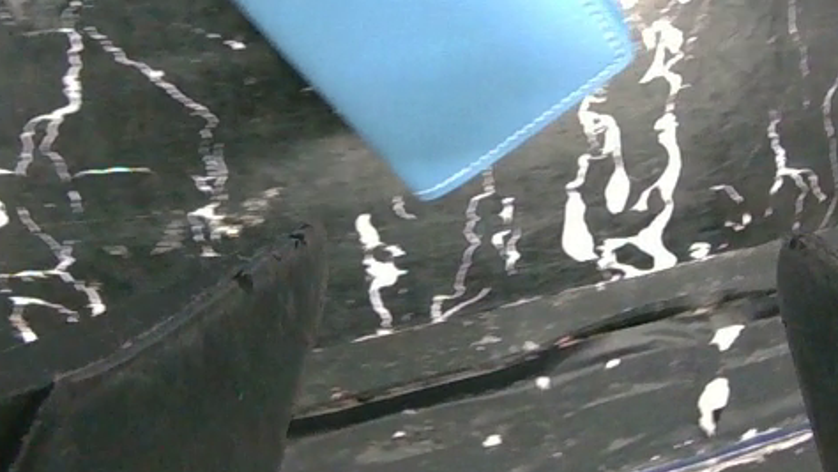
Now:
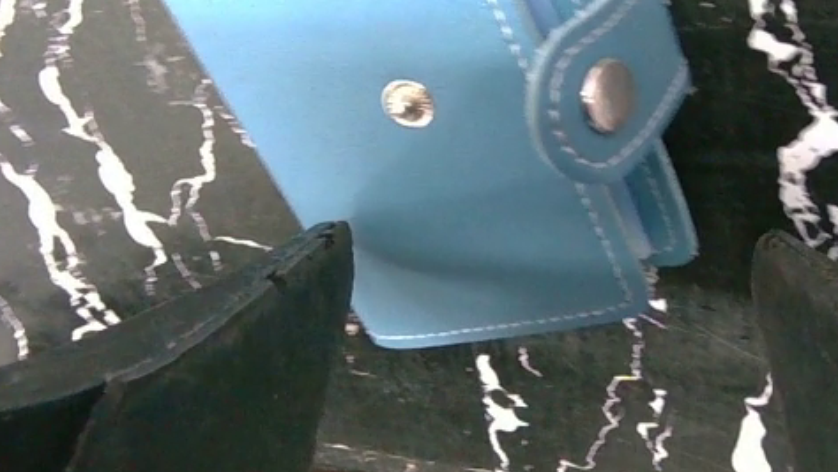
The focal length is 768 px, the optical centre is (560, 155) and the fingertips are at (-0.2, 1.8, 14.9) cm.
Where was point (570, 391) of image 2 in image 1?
[439, 224]
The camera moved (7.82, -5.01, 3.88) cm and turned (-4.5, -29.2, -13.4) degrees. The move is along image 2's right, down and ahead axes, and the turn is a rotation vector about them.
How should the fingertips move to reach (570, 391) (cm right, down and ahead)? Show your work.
Same point in image 1: (439, 224)
Lens distortion: small
Corrected for the turn = (439, 224) rotated by (4.5, 29.2, 13.4) degrees = (833, 181)
Shift in x = 833 - 570 = 263 px
Pixels from centre = 833 - 560 = 273 px
Depth = (focal length * move right - pixels from centre * move ahead) / shift = (768 * 7.82 - 273 * 3.88) / 263 = (6005.76 - 1059.24) / 263 = 4946.52 / 263 = 18.8 cm
Right of the camera = (x - centre x) * depth / focal length = (570 - 560) * 18.8 / 768 = 0.2 cm
Down from the camera = (y - centre y) * depth / focal length = (391 - 155) * 18.8 / 768 = 5.8 cm
Offset = (right, down, depth) - fingertips = (0.2, 5.8, 18.8) - (-0.2, 1.8, 14.9) = (0.4, 4.0, 3.9) cm
Would the fingertips close on that exact spot? no
